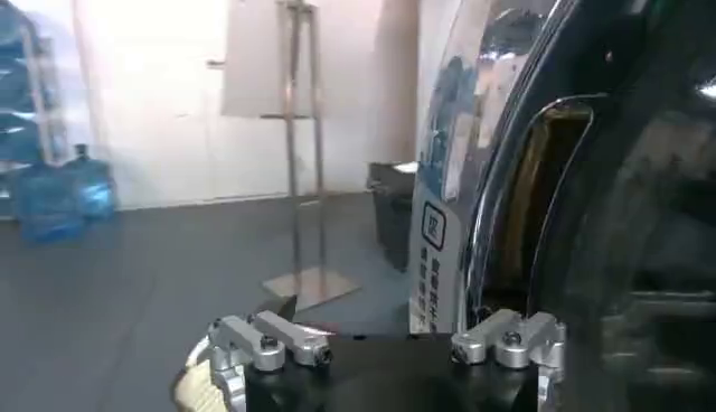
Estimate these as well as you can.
1. Is it the spot at pixel [365, 342] or the spot at pixel [262, 384] that's closer to the camera?
A) the spot at pixel [262, 384]
B) the spot at pixel [365, 342]
A
2. For the log: distance between the spot at pixel [320, 387] and the spot at pixel [396, 368]?
A) 0.045 m
B) 0.076 m
C) 0.026 m
D) 0.015 m
C
3. does the spot at pixel [519, 356] sit further than 0.05 m away from the lens
A) Yes
B) No
A
4. Find the depth of the spot at pixel [320, 387].
A) 0.169 m
B) 0.118 m
B
5. Depth to the spot at pixel [288, 376], please.
A) 0.261 m
B) 0.550 m
C) 0.124 m
C
6. Would you say the spot at pixel [271, 378] sits under 0.05 m away from the camera?
A) No
B) Yes
A
7. How far into the scene is the spot at pixel [396, 368], counting from the camera?
A) 0.381 m
B) 0.125 m
C) 0.218 m
D) 0.664 m
B
